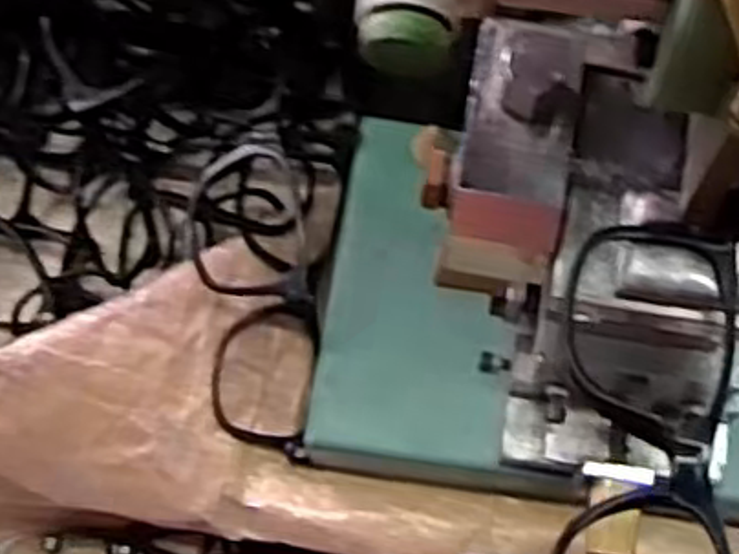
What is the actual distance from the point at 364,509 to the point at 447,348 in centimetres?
7.7

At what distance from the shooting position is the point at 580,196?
31.4 centimetres

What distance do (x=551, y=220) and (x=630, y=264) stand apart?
2.6 cm

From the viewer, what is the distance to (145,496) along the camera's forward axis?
0.47m

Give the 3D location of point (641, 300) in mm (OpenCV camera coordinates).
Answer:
(75, 7, 301)

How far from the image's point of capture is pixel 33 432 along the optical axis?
46.0cm

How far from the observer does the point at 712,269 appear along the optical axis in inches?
11.64

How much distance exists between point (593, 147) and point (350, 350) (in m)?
0.16

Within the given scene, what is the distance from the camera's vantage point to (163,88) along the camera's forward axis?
500 mm

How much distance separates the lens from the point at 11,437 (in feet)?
1.52

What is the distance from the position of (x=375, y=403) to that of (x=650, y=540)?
0.13 meters

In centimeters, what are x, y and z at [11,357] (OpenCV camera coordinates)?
(-14.4, 3.3, 45.4)

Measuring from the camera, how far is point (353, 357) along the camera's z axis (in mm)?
449

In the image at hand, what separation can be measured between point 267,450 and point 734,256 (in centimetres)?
23.7

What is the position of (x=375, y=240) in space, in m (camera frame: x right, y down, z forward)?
(0.003, -0.015, 0.462)

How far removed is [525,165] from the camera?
307 millimetres

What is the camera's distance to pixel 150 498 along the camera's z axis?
470mm

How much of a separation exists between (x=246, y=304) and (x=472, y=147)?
0.19 meters
